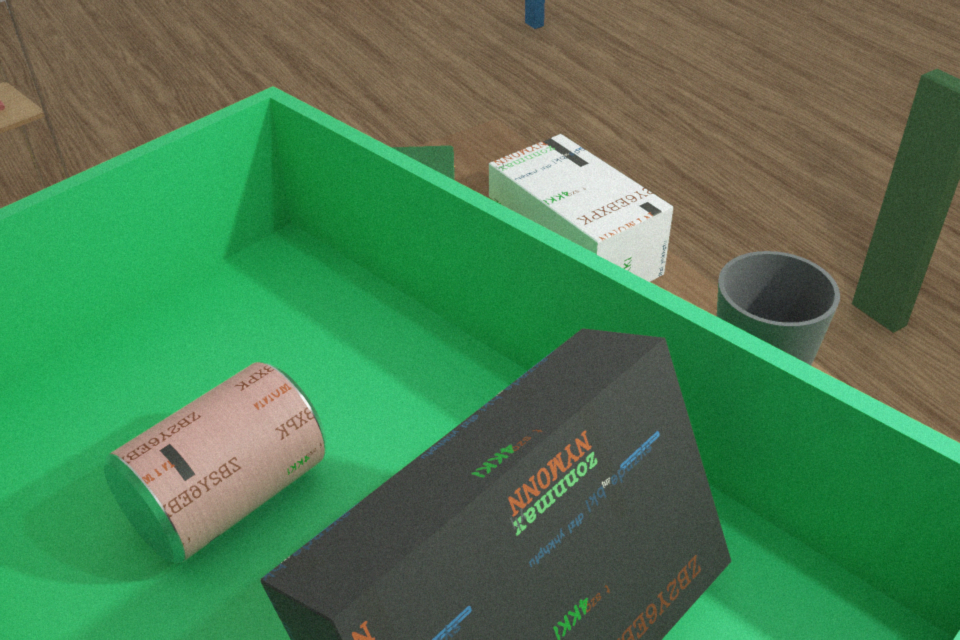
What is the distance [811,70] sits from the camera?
9.420 feet

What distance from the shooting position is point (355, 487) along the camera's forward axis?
0.622 metres

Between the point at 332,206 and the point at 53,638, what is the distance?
14.51 inches

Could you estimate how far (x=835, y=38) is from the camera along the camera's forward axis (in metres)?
3.023

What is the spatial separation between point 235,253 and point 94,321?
0.411 ft

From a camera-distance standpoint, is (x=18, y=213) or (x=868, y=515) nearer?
(x=868, y=515)

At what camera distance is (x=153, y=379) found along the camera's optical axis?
2.285ft

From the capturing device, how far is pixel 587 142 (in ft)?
8.498

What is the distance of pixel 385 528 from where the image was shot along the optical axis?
424mm

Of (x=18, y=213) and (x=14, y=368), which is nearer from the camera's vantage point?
(x=18, y=213)

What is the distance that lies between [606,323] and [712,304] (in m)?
0.173

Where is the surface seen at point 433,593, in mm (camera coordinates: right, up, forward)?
(-19, -113, 410)

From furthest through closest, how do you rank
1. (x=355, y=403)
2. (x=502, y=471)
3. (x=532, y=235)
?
(x=355, y=403), (x=532, y=235), (x=502, y=471)

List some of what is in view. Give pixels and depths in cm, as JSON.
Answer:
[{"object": "box", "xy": [528, 517], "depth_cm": 44.3}]

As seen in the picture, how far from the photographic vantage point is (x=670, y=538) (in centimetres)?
51.1

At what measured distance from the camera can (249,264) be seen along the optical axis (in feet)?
2.605

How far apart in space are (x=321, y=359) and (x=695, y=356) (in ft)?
0.900

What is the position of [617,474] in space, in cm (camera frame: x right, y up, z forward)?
(6.6, -7.4, 48.0)
